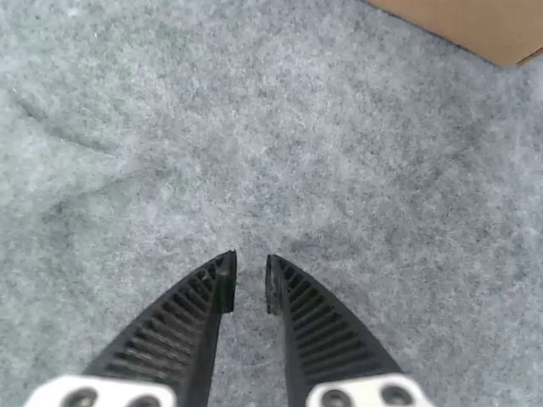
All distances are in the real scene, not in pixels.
Length of the straight line joining pixel column 85, row 183 and pixel column 150, row 186? Reply in plain English.
Straight line: 2.6 centimetres.

What's the straight distance from pixel column 87, row 85 over to pixel column 288, row 248? Reply in plain English.
My estimate is 11.7 centimetres.

Camera distance of pixel column 87, row 85? Reply in plain English.
I'd say 17.3 centimetres.

If I'm looking through this camera, how far away is pixel column 479, row 95? Reply in plain English.
Roughly 19.3 centimetres from the viewpoint.

Where along the depth axis is pixel column 150, row 186, counting from the camera? Reply in plain English.
Close to 17.3 centimetres.

